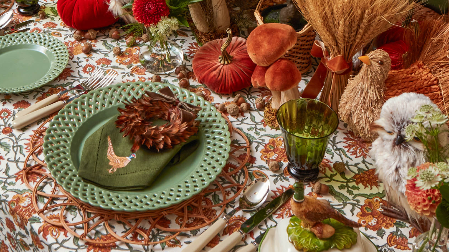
Estimate how far from the lens the silver knife @ (236, 236) is. Use meters. Round it.

1.2

How long is the green lattice plate @ (167, 181) at its longest point, in meters? Round it.

0.3

